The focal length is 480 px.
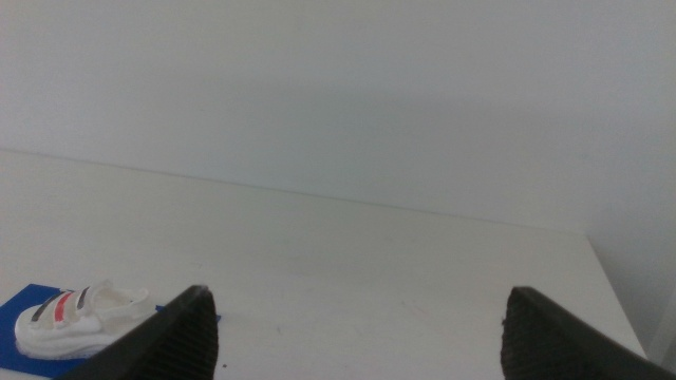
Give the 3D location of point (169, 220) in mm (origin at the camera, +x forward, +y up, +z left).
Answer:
(603, -35, 203)

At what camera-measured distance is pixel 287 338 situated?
1.401 feet

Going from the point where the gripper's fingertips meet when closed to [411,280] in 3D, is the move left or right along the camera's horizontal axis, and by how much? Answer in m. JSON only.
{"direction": "right", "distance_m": 0.081}

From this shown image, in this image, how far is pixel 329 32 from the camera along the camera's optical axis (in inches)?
23.85

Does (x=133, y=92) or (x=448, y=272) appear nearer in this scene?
(x=448, y=272)

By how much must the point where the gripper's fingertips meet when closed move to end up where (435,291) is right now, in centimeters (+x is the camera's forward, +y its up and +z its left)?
(38.9, -7.4, -10.4)

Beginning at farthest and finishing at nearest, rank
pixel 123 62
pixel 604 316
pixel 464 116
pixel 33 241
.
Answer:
pixel 123 62 → pixel 464 116 → pixel 33 241 → pixel 604 316

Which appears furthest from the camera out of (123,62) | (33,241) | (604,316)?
(123,62)

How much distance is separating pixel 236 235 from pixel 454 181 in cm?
30.1

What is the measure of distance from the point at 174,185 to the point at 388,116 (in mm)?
322

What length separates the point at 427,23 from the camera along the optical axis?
58.2 cm

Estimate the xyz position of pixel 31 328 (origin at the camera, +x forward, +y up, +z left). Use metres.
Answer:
(0.384, -0.110, 0.241)

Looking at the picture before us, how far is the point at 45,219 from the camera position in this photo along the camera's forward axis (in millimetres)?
583

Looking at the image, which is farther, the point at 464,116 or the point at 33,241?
the point at 464,116

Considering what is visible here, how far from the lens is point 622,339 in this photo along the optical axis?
458 millimetres

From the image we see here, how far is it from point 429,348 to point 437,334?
2.2 cm

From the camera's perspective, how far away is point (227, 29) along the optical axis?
2.061 feet

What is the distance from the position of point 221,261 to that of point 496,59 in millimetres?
405

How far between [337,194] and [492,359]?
0.33 metres

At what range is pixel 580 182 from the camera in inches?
24.42

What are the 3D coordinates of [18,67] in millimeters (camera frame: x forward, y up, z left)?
(710, 186, 464)

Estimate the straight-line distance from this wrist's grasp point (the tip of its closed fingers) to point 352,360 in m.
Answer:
0.31

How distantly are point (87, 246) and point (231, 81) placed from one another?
0.28 meters

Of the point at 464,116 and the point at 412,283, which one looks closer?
the point at 412,283

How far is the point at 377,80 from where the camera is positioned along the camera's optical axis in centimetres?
61.9

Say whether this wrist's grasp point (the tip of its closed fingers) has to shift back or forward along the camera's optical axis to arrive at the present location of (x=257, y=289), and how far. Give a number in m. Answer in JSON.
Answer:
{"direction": "forward", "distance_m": 0.368}

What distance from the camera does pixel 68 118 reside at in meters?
0.73
